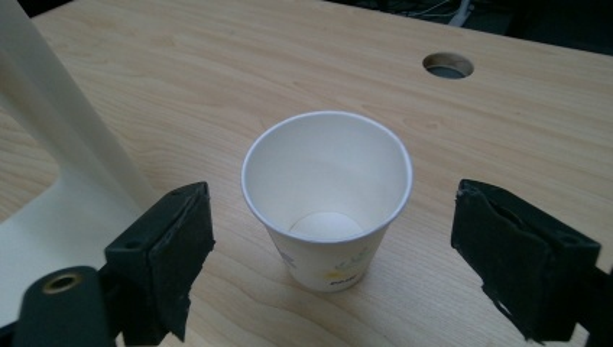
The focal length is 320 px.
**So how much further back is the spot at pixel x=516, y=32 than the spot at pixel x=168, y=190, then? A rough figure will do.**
56 cm.

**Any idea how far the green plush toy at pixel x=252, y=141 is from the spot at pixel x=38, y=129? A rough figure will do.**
I don't see a green plush toy.

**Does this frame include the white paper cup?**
Yes.

